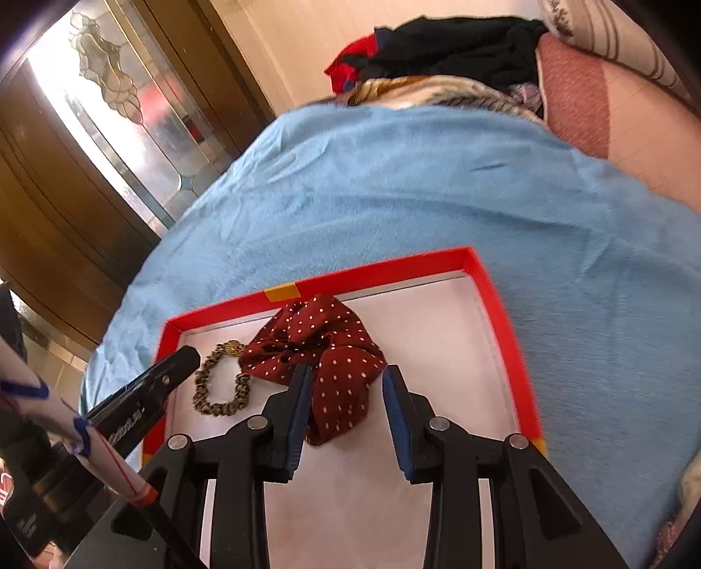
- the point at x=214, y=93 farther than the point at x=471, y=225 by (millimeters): 383
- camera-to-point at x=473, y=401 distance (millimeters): 131
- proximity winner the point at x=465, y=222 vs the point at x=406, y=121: point at x=465, y=222
